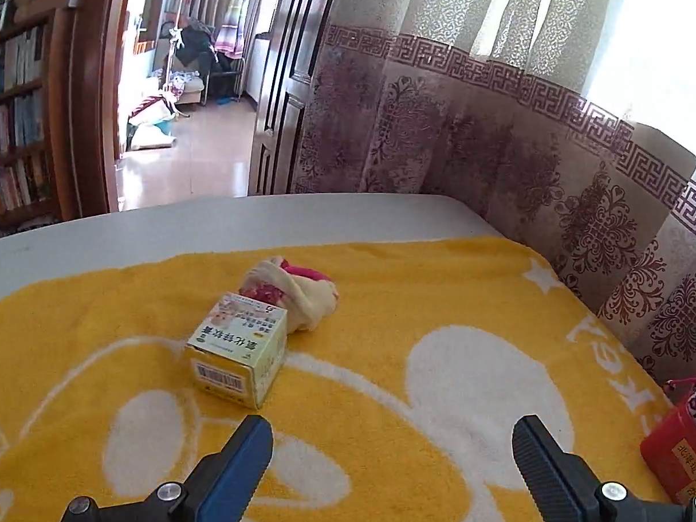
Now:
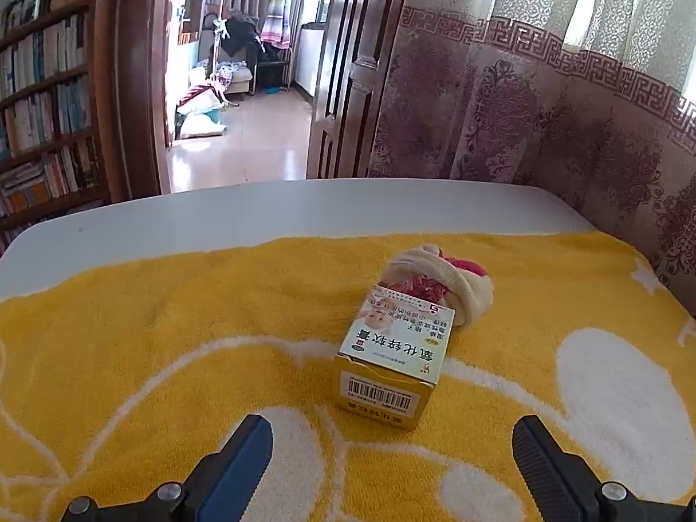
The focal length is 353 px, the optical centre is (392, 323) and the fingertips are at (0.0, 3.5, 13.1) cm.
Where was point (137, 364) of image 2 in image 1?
[62, 359]
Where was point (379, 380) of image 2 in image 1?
[216, 365]
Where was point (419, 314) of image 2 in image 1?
[255, 313]
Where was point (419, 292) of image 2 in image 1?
[261, 296]
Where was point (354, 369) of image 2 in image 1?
[198, 356]
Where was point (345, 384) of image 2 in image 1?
[195, 369]
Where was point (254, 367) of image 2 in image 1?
[144, 360]
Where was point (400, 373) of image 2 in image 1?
[228, 359]
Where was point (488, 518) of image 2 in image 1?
[313, 487]
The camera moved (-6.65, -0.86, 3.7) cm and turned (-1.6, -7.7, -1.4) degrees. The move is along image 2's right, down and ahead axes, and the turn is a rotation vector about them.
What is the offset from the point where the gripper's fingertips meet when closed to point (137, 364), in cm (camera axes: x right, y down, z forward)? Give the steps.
Same point in image 1: (62, 359)
Lens distortion: too large to triangulate
Estimated depth: about 16.5 cm
Right of the camera: about -14.8 cm
Down from the camera: about 2.4 cm
Offset = (right, down, depth) - fingertips = (-14.8, 2.4, 16.5) - (0.0, 3.5, 13.1) = (-14.8, -1.1, 3.4) cm
Between the fingers? no
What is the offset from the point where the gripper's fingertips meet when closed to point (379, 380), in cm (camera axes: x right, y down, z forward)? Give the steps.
Same point in image 1: (216, 365)
Lens distortion: too large to triangulate
Estimated depth: about 14.8 cm
Right of the camera = (x - centre x) * depth / focal length = (379 - 392) * 14.8 / 353 = -0.5 cm
Down from the camera = (y - centre y) * depth / focal length = (380 - 323) * 14.8 / 353 = 2.4 cm
Offset = (right, down, depth) - fingertips = (-0.5, 2.4, 14.8) - (0.0, 3.5, 13.1) = (-0.5, -1.1, 1.7) cm
Between the fingers? no
